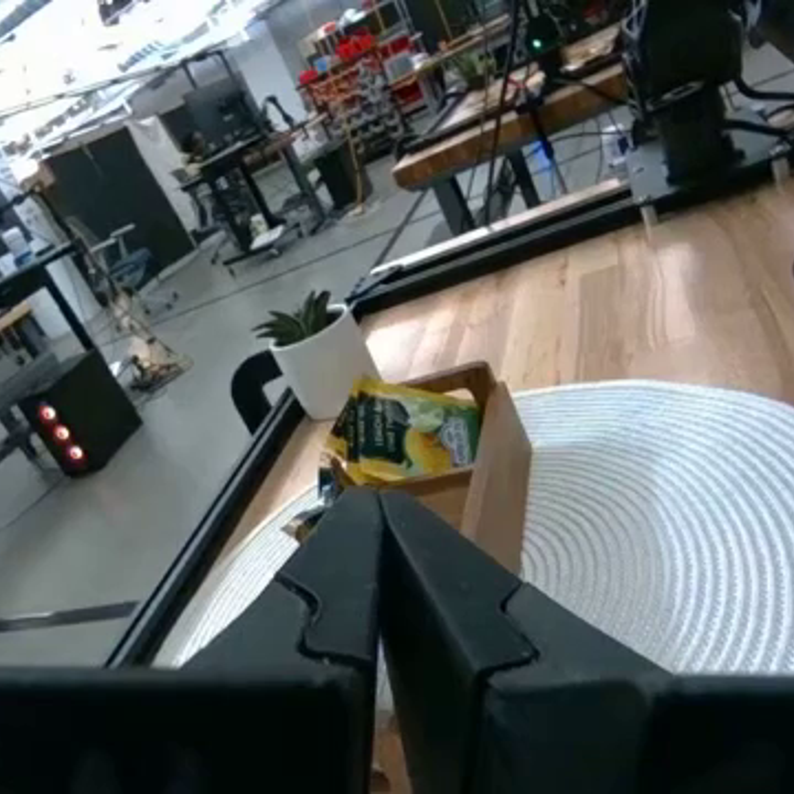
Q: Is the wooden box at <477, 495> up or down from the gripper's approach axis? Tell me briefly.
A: It's down in the gripper's frame.
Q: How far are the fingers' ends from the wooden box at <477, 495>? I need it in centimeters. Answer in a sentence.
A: From the end effector fingertips to the wooden box at <477, 495> it is 25 cm.
